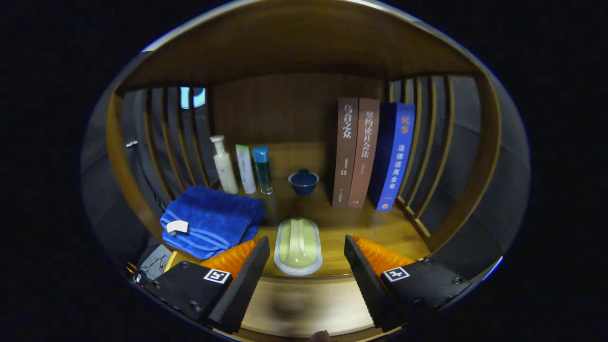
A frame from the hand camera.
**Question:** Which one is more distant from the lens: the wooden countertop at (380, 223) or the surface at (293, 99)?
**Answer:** surface at (293, 99)

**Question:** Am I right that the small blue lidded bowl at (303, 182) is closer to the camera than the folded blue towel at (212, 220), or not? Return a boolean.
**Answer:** False

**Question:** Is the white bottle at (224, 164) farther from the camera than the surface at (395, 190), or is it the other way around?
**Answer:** white bottle at (224, 164)

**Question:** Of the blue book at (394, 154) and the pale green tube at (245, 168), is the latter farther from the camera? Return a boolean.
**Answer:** True

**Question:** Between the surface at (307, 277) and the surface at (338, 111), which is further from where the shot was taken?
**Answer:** surface at (338, 111)

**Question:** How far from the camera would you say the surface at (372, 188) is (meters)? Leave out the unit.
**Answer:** 0.358

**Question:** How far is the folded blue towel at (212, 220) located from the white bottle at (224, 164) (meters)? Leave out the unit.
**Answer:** 0.182

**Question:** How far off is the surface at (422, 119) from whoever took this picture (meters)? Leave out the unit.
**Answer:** 0.238

